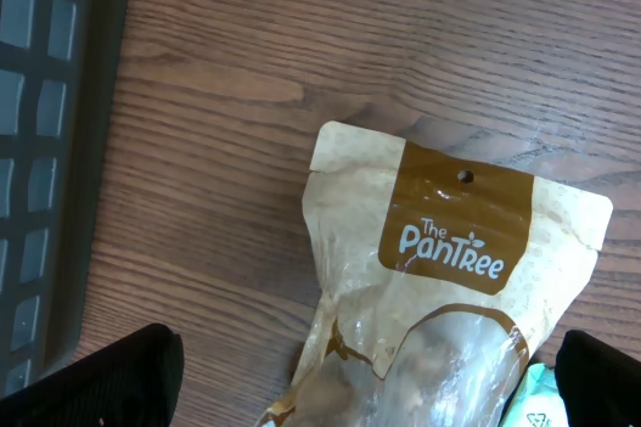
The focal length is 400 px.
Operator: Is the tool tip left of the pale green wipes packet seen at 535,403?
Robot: Yes.
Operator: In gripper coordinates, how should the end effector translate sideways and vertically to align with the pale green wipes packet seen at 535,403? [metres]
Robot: Shift 0.089 m to the right and 0.107 m down.
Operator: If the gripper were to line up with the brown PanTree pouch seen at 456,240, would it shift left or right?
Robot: From what I can see, right.
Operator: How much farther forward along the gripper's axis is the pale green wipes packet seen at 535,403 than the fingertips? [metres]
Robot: 0.068 m in the pointing direction.
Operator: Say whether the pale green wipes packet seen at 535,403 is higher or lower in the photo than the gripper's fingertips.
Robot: The pale green wipes packet seen at 535,403 is lower in the photo.
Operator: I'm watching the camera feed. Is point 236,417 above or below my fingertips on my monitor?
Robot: Point 236,417 appears below the fingertips in the picture.
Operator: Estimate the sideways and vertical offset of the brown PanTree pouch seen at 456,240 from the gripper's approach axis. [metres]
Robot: In the gripper frame, pointing the fingers straight at the brown PanTree pouch seen at 456,240 calls for a shift of 0.043 m to the right and 0.021 m down.
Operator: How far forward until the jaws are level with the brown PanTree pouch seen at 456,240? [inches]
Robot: Something like 3.4 in.
